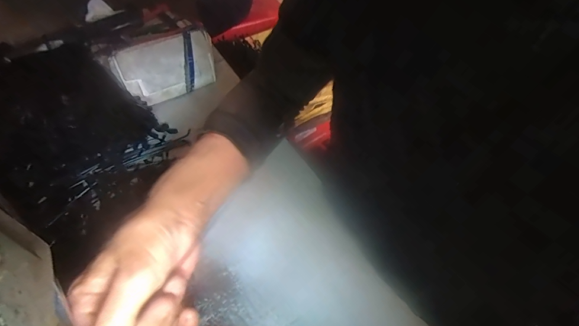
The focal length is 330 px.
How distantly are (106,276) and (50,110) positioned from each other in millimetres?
226

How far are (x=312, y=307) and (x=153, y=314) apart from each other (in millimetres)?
129

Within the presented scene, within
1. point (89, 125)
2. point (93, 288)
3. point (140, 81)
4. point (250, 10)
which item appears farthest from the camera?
point (250, 10)

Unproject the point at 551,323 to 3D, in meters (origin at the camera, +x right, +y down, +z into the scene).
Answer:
(0.127, 0.078, 0.169)

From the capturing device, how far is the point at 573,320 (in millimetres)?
158

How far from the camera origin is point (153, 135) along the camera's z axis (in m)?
0.395

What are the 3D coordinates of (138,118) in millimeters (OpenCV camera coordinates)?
(-175, -52, 376)

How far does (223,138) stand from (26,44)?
0.353m

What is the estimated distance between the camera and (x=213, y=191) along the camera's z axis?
0.272m

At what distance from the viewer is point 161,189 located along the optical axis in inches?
9.25

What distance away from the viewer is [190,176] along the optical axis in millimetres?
259

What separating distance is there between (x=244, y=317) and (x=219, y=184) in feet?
0.361

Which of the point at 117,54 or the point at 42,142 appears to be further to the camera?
the point at 117,54

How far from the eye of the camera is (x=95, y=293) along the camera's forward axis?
202mm

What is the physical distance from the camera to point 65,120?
1.093 feet

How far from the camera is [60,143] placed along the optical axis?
1.092 ft

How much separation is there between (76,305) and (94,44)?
357 millimetres

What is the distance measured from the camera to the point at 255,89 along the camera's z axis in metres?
0.330

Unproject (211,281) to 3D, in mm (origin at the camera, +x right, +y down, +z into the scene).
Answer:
(-69, 103, 287)

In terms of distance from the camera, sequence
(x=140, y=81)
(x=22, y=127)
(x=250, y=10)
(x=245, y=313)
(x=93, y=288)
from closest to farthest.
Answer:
(x=93, y=288)
(x=245, y=313)
(x=22, y=127)
(x=140, y=81)
(x=250, y=10)

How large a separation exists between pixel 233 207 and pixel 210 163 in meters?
0.065

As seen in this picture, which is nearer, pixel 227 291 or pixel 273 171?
pixel 227 291
